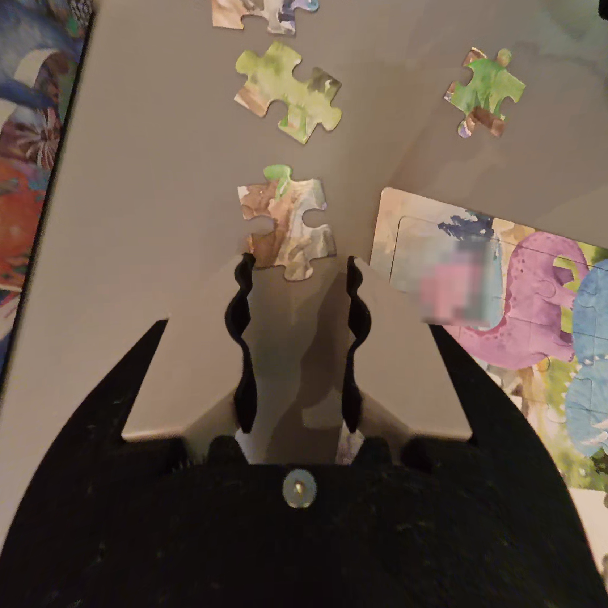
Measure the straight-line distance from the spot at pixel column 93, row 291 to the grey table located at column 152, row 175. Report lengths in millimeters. My estimate is 64mm.
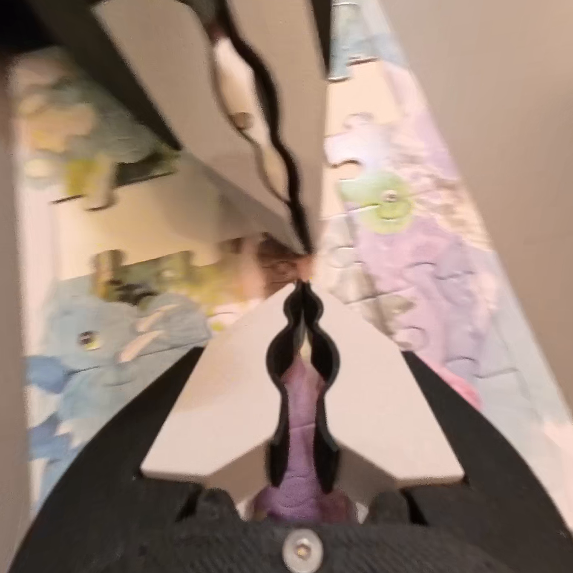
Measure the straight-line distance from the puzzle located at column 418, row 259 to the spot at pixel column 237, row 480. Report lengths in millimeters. My estimate is 129mm.
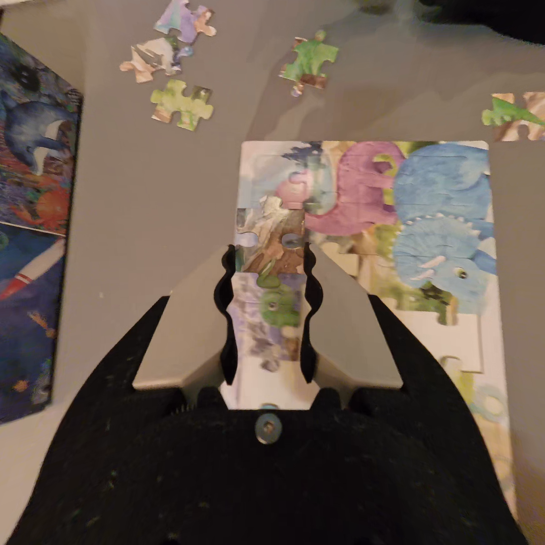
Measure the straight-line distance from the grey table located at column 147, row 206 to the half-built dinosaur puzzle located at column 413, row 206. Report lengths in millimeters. My estimate is 238mm.
